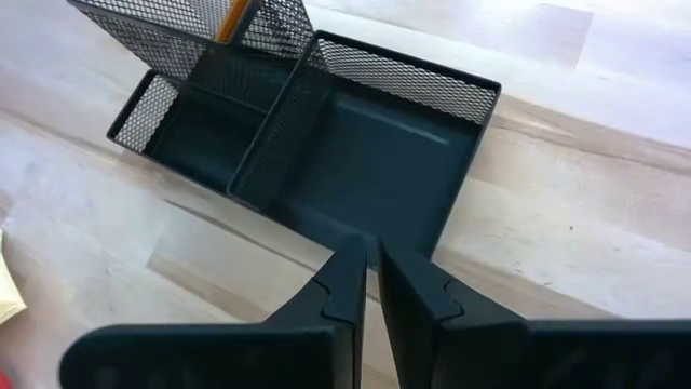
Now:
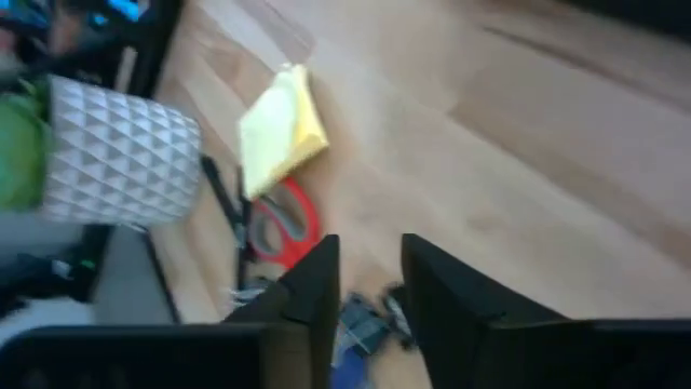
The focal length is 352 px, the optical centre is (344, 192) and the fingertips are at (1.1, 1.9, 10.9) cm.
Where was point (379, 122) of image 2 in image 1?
[86, 278]
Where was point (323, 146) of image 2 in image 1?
[18, 310]
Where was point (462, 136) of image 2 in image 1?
[157, 282]
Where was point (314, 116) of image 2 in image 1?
[8, 282]
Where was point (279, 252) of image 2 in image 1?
out of view
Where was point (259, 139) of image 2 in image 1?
out of view
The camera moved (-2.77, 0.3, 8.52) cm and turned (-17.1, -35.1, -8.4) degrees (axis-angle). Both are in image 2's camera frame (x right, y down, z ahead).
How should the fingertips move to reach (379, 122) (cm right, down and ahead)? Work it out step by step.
Same point in image 1: (86, 278)
Lens distortion: too large to triangulate
Depth ≈ 21.1 cm
Right of the camera = (x − centre x) × depth ÷ focal length = (379 − 344) × 21.1 ÷ 352 = 2.1 cm
Down from the camera = (y − centre y) × depth ÷ focal length = (122 − 192) × 21.1 ÷ 352 = -4.2 cm
From the fingertips = (right, down, depth) − fingertips = (2.1, -4.2, 21.1) − (1.1, 1.9, 10.9) = (1.0, -6.1, 10.2) cm
Would closing now pinch that exact spot? no
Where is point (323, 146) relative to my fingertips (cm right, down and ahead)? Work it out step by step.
Same point in image 1: (18, 310)
Lens distortion: small, but the point shifts too little to triangulate reliably
Depth ≈ 22.6 cm
Right of the camera = (x − centre x) × depth ÷ focal length = (323 − 344) × 22.6 ÷ 352 = -1.3 cm
Down from the camera = (y − centre y) × depth ÷ focal length = (146 − 192) × 22.6 ÷ 352 = -3.0 cm
From the fingertips = (right, down, depth) − fingertips = (-1.3, -3.0, 22.6) − (1.1, 1.9, 10.9) = (-2.4, -4.9, 11.7) cm
Would closing now pinch that exact spot? no
